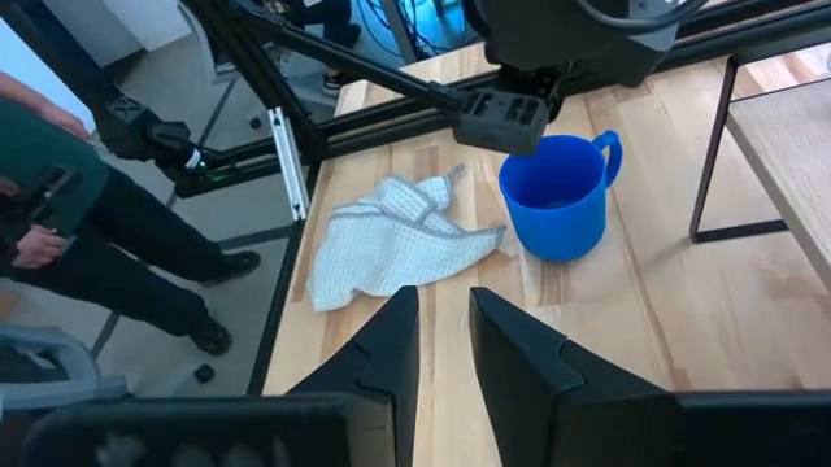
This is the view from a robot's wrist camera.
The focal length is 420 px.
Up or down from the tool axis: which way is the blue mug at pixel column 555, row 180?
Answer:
It's down.
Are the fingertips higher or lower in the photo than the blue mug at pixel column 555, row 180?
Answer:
In the photo, the fingertips appear lower than the blue mug at pixel column 555, row 180.
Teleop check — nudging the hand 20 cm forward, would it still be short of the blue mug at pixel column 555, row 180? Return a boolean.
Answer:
true
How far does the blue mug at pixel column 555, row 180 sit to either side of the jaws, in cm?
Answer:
Looks like 12.1 cm right.
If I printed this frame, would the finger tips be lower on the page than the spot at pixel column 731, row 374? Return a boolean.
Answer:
False.
